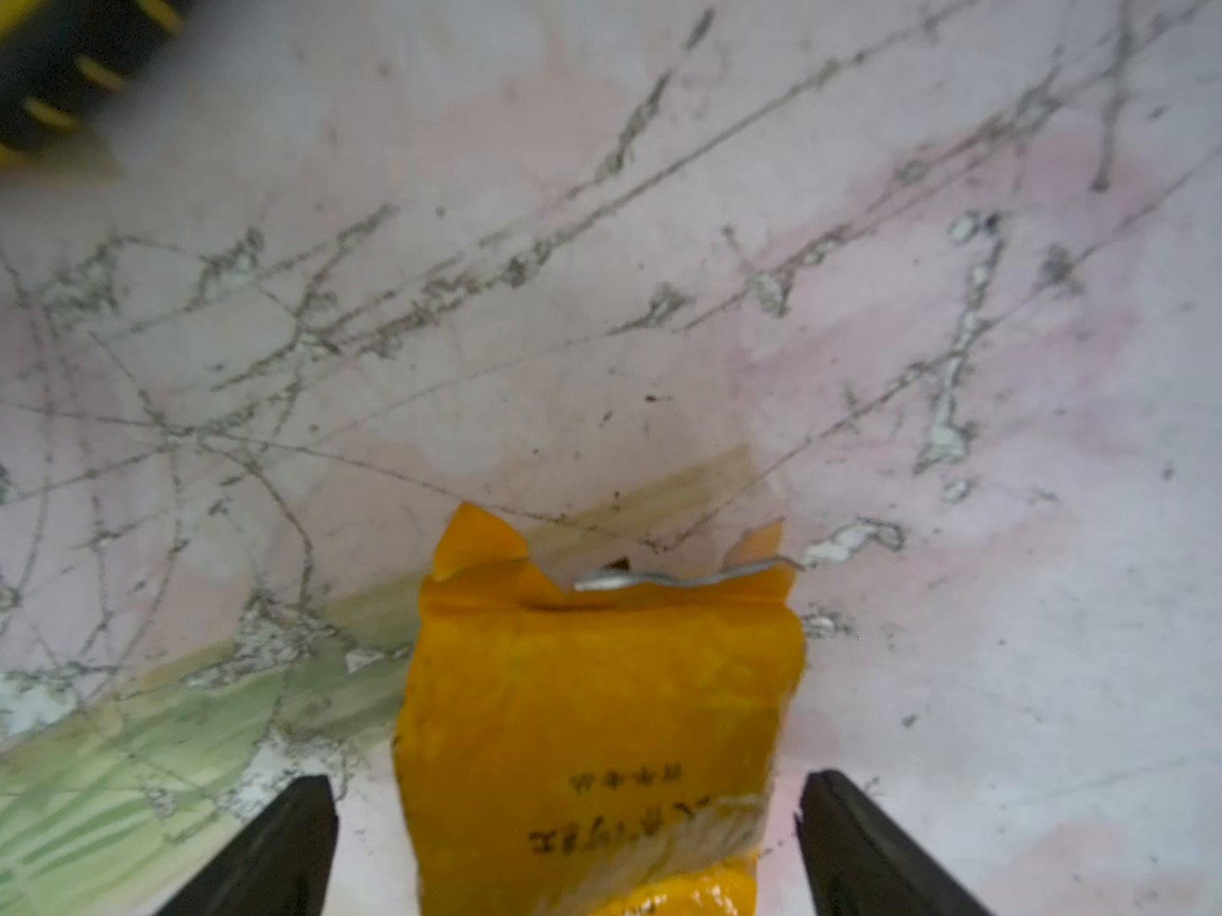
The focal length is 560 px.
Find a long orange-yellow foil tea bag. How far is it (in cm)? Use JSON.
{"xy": [591, 718], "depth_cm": 7.5}
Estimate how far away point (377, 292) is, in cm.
9.1
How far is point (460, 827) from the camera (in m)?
0.074
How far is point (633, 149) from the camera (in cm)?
8.6
